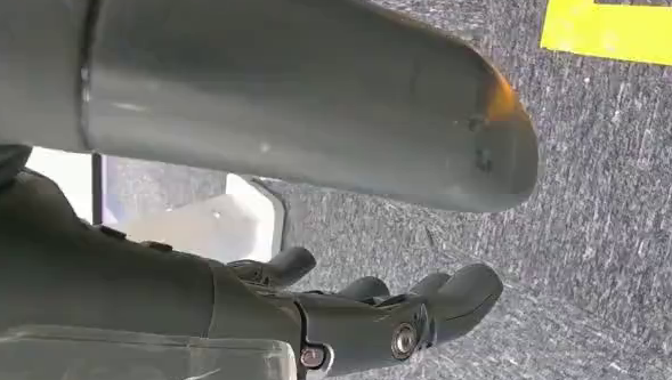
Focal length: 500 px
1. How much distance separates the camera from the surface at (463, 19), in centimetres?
Somewhere near 64.7 cm.
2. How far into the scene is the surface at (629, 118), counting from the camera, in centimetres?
Approximately 49.4 cm.
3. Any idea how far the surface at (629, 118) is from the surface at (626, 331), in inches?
Around 9.1 in.
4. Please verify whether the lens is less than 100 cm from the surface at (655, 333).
Yes
